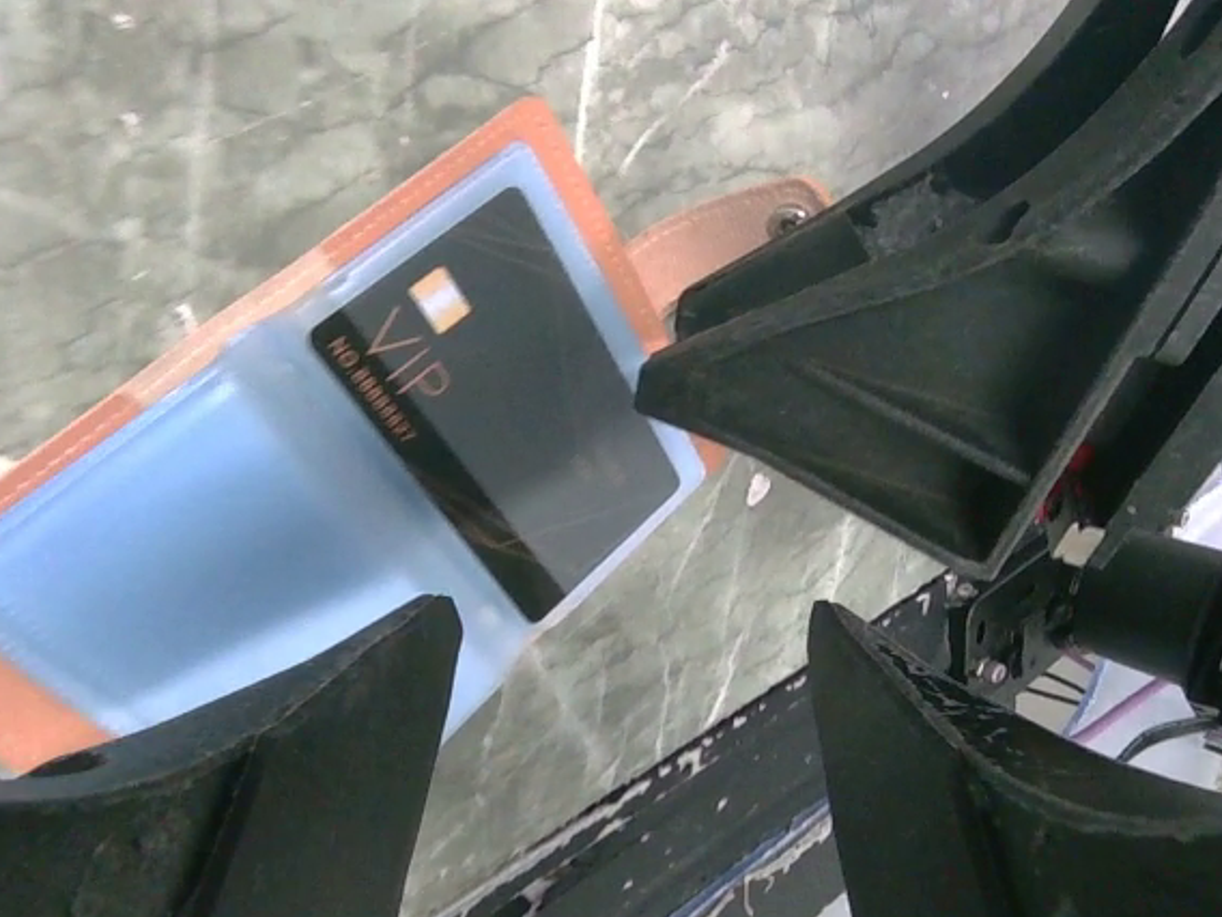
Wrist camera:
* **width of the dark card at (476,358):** 5.3 cm
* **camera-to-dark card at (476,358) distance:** 17.7 cm
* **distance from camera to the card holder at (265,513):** 15.9 cm
